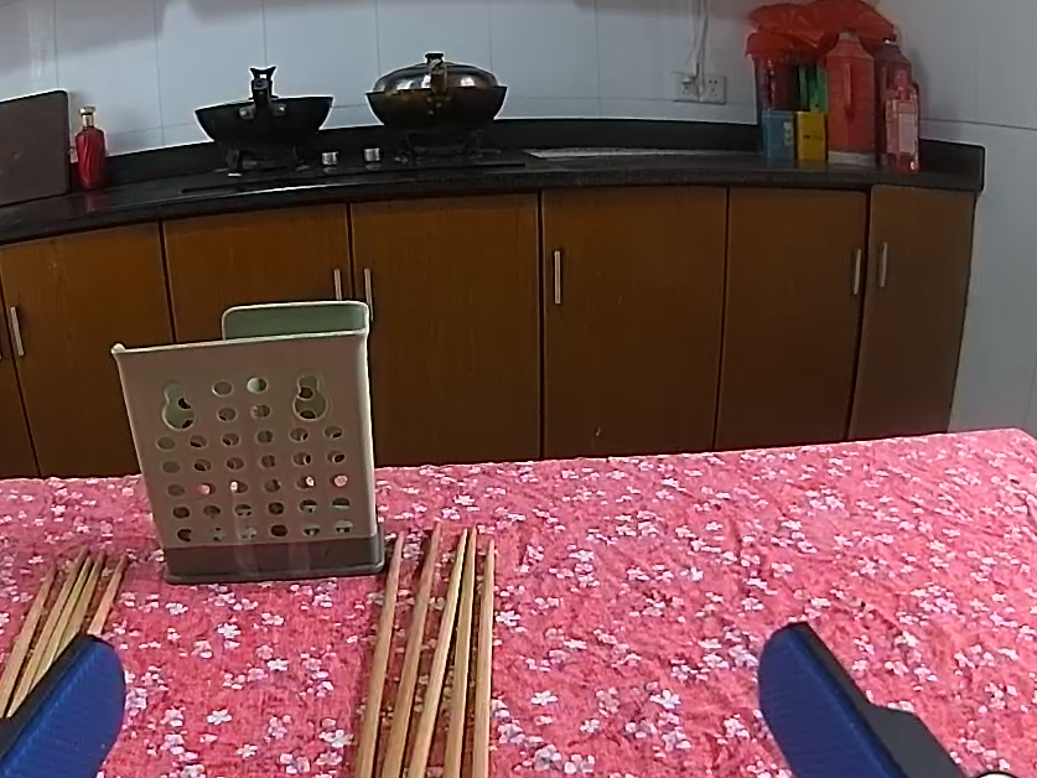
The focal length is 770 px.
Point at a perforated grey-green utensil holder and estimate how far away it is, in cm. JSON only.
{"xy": [257, 450], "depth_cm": 39.2}
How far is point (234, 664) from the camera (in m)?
0.352
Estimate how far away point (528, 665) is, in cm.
34.8
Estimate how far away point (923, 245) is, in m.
1.573
